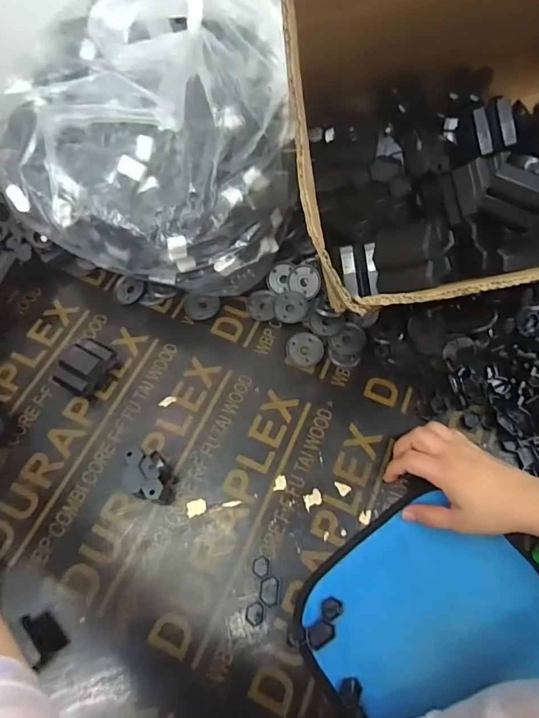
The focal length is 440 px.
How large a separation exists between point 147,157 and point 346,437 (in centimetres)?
36.5

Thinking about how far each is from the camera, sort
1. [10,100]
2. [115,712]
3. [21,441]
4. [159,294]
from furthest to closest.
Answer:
[159,294], [21,441], [10,100], [115,712]

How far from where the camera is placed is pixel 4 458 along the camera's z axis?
18.74 inches

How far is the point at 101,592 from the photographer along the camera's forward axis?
41.9 centimetres

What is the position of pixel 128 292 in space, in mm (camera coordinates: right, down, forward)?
(-176, -85, 555)

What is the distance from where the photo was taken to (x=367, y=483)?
0.451m

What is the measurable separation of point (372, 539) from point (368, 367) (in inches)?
7.27

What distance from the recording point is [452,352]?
1.644ft

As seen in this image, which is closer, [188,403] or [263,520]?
[263,520]

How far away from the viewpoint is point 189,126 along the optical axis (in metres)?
0.426

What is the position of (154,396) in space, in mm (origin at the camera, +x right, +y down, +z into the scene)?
(-128, 41, 499)

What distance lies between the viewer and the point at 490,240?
0.316 metres

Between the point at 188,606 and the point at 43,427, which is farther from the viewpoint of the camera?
the point at 43,427

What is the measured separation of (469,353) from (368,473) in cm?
18.1

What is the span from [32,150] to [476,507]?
20.55 inches

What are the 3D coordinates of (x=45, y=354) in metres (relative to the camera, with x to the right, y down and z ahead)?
(-0.262, -0.006, 0.525)

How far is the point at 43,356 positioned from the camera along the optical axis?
0.524 m

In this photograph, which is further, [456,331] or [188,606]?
[456,331]

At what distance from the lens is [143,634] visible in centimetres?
40.4

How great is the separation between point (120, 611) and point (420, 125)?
568 millimetres

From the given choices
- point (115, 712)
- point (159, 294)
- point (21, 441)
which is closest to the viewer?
point (115, 712)

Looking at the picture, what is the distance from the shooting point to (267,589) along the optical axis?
41.4 cm

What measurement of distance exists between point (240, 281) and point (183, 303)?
0.287 feet
